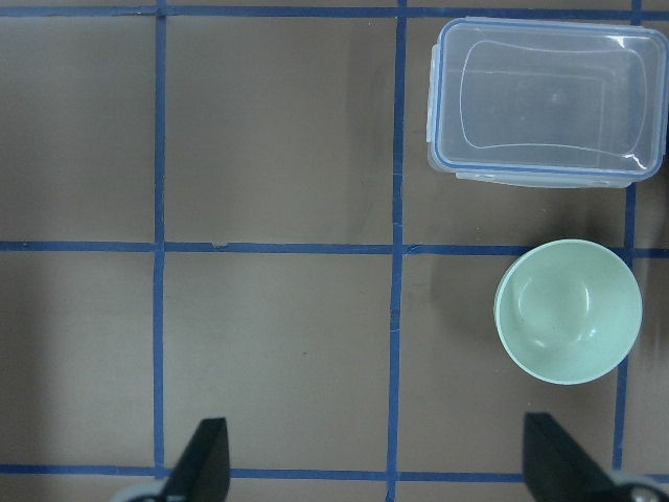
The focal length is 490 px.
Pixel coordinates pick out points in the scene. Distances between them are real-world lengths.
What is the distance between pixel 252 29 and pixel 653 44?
366 mm

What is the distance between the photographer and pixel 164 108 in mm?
491

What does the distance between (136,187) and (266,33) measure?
20.3cm

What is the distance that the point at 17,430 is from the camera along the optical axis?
0.506 m

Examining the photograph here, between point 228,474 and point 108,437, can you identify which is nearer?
point 228,474

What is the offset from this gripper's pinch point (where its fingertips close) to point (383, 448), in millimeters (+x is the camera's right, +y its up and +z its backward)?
(37, -146, -345)

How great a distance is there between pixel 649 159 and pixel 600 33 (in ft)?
0.378

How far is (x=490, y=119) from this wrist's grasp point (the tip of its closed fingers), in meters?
0.330

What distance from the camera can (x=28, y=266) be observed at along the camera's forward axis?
499 millimetres

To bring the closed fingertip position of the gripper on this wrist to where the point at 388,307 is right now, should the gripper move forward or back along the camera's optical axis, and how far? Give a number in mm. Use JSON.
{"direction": "forward", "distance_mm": 338}

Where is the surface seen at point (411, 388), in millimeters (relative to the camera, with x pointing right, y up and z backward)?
(78, -141, -503)

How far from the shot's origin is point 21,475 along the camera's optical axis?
1.664ft

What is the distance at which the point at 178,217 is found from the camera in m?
0.496

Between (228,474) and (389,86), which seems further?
(389,86)

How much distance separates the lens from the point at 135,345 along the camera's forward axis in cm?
50.1

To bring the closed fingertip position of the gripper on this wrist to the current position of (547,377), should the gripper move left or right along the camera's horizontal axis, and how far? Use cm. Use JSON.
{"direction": "right", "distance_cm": 18.3}

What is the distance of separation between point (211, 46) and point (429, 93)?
0.223 m

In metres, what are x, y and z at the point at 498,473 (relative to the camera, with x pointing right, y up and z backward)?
(0.169, -0.230, -0.506)

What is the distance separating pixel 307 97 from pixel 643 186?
35.2 cm

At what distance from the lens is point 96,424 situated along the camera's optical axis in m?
0.505

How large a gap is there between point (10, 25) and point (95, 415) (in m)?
0.407

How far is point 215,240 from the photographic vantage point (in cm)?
49.6

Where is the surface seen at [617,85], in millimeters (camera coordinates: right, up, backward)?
(241, 144, -415)

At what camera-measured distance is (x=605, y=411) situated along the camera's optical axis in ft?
1.651
